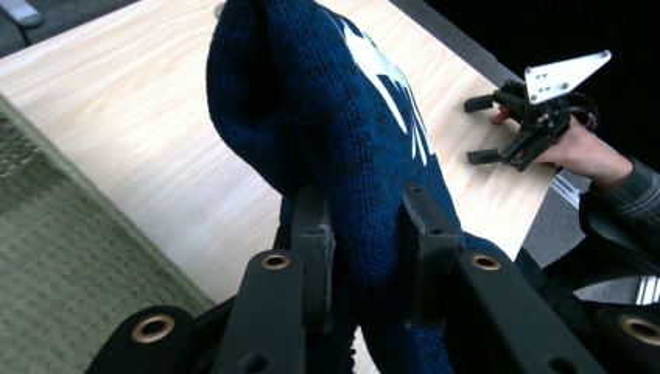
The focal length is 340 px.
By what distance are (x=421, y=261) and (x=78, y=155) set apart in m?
0.398

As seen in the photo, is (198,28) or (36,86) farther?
(198,28)

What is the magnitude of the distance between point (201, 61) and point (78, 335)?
1.085 feet

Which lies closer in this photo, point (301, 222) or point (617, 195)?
point (301, 222)

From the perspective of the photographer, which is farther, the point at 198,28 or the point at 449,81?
the point at 449,81

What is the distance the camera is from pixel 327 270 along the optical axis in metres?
0.080

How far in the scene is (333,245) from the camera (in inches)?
3.48

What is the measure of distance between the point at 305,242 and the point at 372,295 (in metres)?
0.025

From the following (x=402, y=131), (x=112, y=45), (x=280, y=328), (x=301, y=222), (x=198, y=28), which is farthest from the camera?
(x=198, y=28)

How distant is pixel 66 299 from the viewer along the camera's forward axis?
0.293m

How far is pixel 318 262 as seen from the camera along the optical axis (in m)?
0.079

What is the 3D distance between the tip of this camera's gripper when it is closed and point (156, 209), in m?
0.303

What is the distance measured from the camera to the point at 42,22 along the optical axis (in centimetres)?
116.2

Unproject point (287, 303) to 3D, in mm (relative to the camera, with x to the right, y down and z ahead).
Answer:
(-8, 21, 61)

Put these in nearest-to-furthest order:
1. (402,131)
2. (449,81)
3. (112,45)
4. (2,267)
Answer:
(402,131)
(2,267)
(112,45)
(449,81)

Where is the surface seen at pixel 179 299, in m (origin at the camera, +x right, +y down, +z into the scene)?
(-0.140, 0.105, 0.313)

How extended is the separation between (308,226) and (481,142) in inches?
19.46

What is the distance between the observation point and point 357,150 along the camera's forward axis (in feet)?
0.280

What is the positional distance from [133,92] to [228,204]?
0.179 m

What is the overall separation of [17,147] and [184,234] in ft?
0.537

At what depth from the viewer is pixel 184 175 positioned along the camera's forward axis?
371 millimetres

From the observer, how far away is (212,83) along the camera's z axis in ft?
0.313

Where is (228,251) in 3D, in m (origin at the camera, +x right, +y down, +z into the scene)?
(-0.106, 0.067, 0.350)

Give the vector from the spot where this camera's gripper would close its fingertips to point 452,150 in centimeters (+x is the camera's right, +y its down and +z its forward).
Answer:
(16.7, -6.1, 37.5)

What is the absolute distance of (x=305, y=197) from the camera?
95 millimetres

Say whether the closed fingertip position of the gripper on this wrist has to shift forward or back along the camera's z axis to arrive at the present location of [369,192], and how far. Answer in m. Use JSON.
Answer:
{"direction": "back", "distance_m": 0.028}

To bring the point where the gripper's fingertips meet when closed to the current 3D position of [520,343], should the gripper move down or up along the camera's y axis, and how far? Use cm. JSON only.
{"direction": "down", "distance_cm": 1.7}
